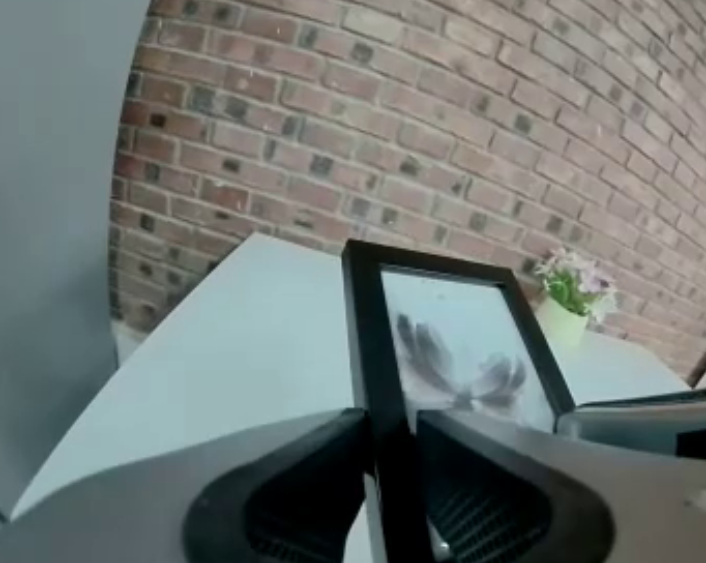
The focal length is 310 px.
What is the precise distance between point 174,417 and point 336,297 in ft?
1.017

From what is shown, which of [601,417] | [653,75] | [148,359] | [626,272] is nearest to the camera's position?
[601,417]

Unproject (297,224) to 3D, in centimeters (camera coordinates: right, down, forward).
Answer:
(-11.9, -11.9, 65.0)

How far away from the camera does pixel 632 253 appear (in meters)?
0.664

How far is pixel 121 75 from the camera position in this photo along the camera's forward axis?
432 millimetres

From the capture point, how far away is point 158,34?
0.474m

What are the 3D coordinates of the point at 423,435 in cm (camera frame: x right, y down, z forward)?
(2.4, 5.6, 10.5)

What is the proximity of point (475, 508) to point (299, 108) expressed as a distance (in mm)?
631

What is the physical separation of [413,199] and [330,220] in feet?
0.585

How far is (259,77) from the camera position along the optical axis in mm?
521

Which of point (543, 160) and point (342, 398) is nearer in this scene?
point (342, 398)

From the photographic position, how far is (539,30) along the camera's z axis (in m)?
0.451

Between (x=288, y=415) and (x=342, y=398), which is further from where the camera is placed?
(x=342, y=398)

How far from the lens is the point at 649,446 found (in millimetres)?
75

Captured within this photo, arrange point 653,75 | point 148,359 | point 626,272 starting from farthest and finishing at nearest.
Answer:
point 626,272 > point 653,75 > point 148,359

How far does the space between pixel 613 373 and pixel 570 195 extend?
0.420m

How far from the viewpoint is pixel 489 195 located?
613 mm

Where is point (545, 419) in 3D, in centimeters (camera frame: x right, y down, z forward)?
(9.4, 7.0, 13.2)

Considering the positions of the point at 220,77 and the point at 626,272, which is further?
the point at 626,272

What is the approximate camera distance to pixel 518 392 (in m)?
0.137

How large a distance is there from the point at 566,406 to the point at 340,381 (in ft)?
0.804

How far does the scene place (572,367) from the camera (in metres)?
0.519

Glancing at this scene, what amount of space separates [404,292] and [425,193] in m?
0.520
